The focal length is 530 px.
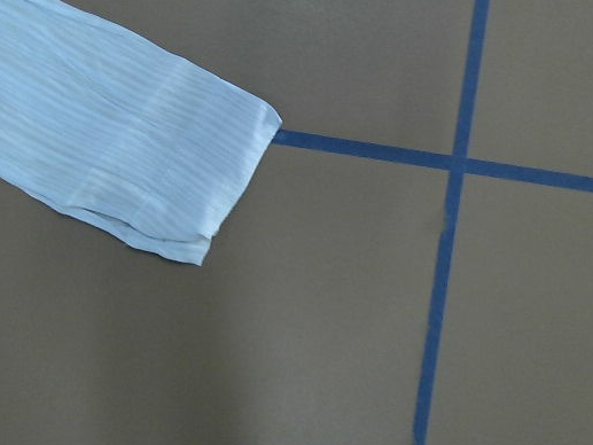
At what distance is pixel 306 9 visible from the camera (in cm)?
34.5

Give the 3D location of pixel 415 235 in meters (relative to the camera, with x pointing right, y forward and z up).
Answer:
(0.079, 0.350, -0.009)

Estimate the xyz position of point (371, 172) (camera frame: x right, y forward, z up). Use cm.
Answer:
(4.9, 34.8, 3.3)

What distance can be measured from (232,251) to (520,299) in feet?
0.64

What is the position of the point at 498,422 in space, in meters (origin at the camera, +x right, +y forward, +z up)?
(0.135, 0.354, -0.134)

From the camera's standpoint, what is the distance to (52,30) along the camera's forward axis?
13.37 inches

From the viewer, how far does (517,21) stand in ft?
1.15

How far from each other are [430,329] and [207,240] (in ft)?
0.52

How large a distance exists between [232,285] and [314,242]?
60mm

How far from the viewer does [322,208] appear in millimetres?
347

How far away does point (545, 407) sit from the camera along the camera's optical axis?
1.164ft

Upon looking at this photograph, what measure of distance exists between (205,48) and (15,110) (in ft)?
0.42

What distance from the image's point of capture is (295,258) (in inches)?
13.67

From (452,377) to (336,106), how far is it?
0.20 meters

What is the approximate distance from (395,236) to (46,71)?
24.8 centimetres

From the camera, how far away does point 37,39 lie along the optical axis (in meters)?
0.34

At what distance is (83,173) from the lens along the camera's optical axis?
34.0cm

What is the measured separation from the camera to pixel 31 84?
340mm
